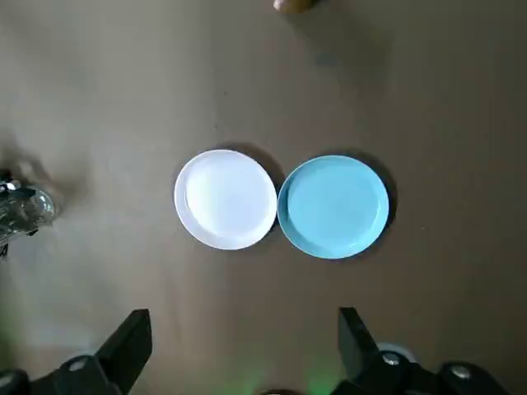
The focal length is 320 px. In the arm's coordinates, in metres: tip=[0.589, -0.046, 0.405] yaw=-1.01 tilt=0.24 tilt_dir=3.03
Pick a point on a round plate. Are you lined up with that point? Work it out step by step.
Round plate: at (333, 207)
Spot straight below the gripper: (295, 160)
Error right in the picture ≈ 0.067 m
Error up in the picture ≈ -0.080 m
Picture right, in the arm's axes = (cos(yaw), sin(yaw)) = (cos(-1.01), sin(-1.01)) = (0.532, -0.847)
Picture up, in the arm's axes = (-sin(yaw), cos(yaw)) = (0.847, 0.532)
Move = error right × picture right + error up × picture up = 0.067 × (0.532, -0.847) + (-0.080) × (0.847, 0.532) = (-0.032, -0.099) m
Target = tip + move = (0.589, -0.046) + (-0.032, -0.099) = (0.557, -0.145) m
Distance to move = √((-0.032)² + (-0.099)²) = 0.104 m
Lined up (within 0.02 m)? 0.104 ≥ 0.02, so no
